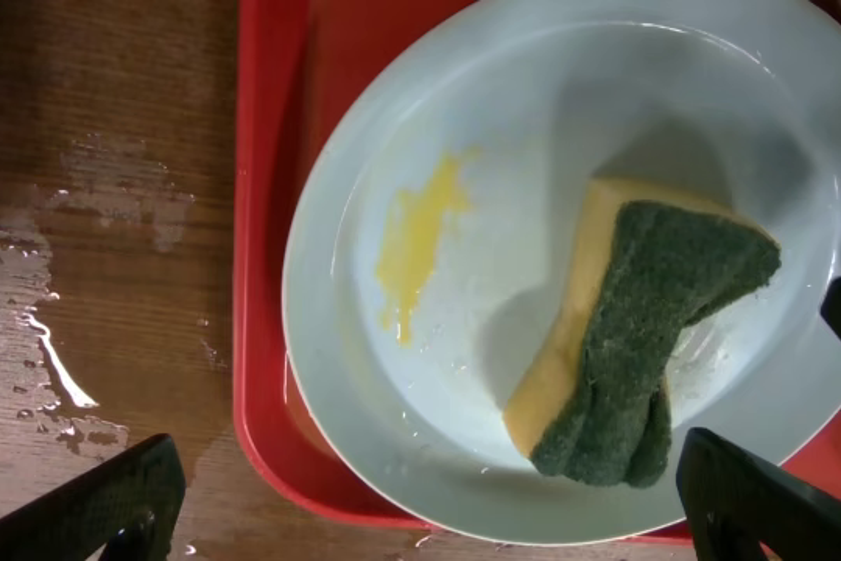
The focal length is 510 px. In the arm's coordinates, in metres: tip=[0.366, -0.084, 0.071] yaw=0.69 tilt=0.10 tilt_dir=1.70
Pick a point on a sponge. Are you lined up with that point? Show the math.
Sponge: at (636, 343)
Spot straight below the gripper: (418, 296)
Gap right in the picture ~ 0.062 m
Gap up in the picture ~ -0.002 m
Picture right, in the arm's axes = (cos(yaw), sin(yaw)) = (cos(0.69), sin(0.69)) = (0.771, 0.637)
Picture up, in the arm's axes = (-sin(yaw), cos(yaw)) = (-0.637, 0.771)
Move = gap right * picture right + gap up * picture up = 0.062 * (0.771, 0.637) + (-0.002) * (-0.637, 0.771) = (0.049, 0.038) m
New position = tip + move = (0.366, -0.084) + (0.049, 0.038) = (0.415, -0.046) m
Length of the move = sqrt(0.049**2 + 0.038**2) = 0.062 m
Lined up (within 0.02 m)? 0.062 >= 0.02, so no
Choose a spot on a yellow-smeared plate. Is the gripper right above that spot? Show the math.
Yellow-smeared plate: at (449, 359)
Spot straight below the gripper: (418, 296)
Gap right in the picture ~ 0.011 m
Gap up in the picture ~ -0.025 m
Picture right, in the arm's axes = (cos(yaw), sin(yaw)) = (cos(0.69), sin(0.69)) = (0.771, 0.637)
Picture up, in the arm's axes = (-sin(yaw), cos(yaw)) = (-0.637, 0.771)
Move = gap right * picture right + gap up * picture up = 0.011 * (0.771, 0.637) + (-0.025) * (-0.637, 0.771) = (0.024, -0.012) m
New position = tip + move = (0.366, -0.084) + (0.024, -0.012) = (0.390, -0.096) m
Length of the move = sqrt(0.024**2 + (-0.012)**2) = 0.027 m
Lined up (within 0.02 m)? 0.027 >= 0.02, so no
